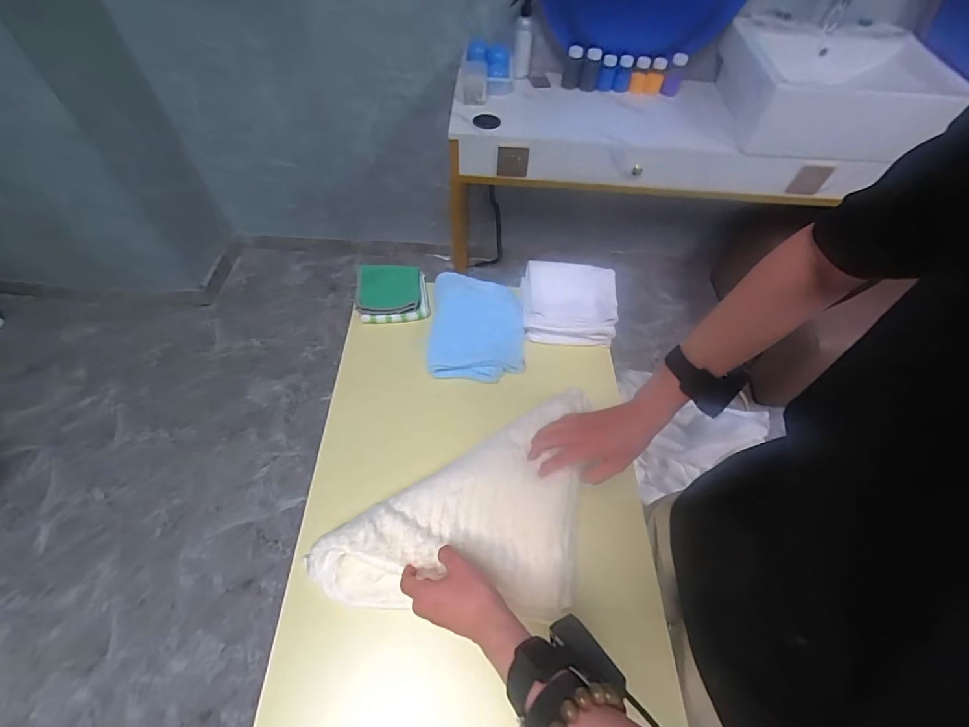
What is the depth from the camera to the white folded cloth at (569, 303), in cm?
80.9
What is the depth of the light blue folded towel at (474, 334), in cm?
78.7
